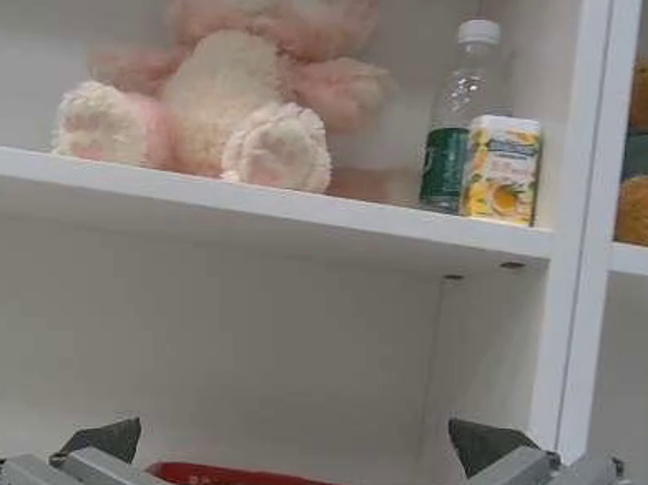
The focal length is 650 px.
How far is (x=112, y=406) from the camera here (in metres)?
0.598

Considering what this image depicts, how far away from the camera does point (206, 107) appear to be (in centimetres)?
49.9

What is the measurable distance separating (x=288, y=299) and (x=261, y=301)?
0.026m

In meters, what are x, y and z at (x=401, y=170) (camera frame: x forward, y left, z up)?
(0.614, -0.070, 0.066)

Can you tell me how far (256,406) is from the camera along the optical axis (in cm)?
61.3

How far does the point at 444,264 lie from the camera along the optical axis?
0.514 m

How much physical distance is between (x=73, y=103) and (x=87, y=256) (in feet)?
0.724

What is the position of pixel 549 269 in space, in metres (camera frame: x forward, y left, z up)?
(0.415, -0.139, -0.018)

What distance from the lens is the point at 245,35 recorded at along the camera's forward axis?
1.757 ft

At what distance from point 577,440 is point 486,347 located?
0.109 m

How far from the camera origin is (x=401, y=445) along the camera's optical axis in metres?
0.625

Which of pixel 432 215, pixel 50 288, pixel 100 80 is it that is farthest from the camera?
pixel 50 288

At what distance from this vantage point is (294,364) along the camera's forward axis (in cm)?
62.1

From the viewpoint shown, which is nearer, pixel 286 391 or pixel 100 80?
pixel 100 80

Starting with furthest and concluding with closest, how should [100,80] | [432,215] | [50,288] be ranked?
[50,288] > [100,80] > [432,215]

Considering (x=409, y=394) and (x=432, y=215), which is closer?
(x=432, y=215)

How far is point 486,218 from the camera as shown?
44.6 centimetres

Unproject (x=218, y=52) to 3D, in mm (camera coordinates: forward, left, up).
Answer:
(527, 85, 153)

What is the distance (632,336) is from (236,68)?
455mm

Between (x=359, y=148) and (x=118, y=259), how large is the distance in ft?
0.845

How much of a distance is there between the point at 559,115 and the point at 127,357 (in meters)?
0.423

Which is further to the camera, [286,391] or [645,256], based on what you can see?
[286,391]

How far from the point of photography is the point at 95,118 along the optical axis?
42.6 centimetres
